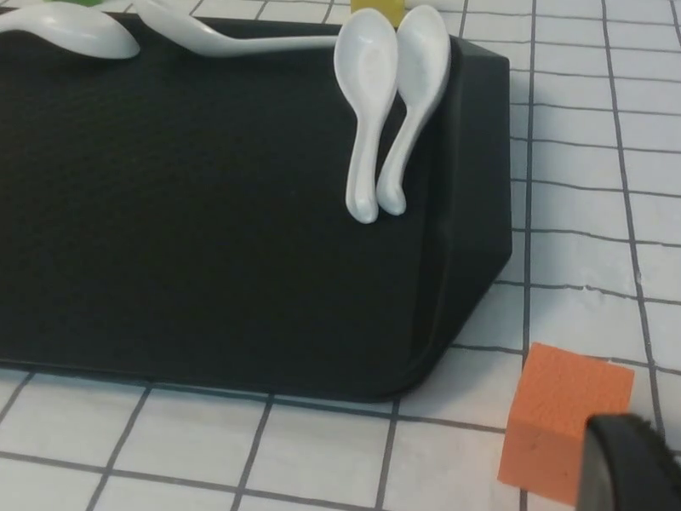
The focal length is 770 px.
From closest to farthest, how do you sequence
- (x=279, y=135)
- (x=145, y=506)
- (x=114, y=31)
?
(x=145, y=506) → (x=279, y=135) → (x=114, y=31)

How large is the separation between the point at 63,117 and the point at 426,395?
0.281 meters

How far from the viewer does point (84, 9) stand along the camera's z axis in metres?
0.507

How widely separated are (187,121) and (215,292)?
14.6 cm

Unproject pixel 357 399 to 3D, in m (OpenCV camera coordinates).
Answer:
(0.006, 0.053, 0.283)

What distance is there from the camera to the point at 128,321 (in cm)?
32.7

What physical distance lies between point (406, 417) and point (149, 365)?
103 millimetres

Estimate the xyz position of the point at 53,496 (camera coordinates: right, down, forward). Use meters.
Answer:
(-0.099, 0.084, 0.267)

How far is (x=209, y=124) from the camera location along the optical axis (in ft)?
1.454

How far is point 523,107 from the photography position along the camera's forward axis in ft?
1.500

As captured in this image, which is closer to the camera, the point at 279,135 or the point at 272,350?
the point at 272,350

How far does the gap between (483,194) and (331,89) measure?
16.3 cm

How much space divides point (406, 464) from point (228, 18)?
0.360 metres

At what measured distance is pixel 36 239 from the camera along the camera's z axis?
0.369 m

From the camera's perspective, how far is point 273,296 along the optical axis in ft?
1.102

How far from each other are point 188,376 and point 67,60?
0.294m

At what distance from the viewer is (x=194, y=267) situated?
351 millimetres

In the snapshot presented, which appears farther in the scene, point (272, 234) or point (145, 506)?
point (272, 234)

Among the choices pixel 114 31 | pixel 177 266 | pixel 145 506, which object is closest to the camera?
pixel 145 506

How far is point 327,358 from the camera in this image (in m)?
0.309

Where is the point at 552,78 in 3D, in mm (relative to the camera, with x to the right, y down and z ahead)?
(131, -109, 482)

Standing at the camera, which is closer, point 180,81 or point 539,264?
point 539,264

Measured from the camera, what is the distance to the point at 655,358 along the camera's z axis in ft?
1.005
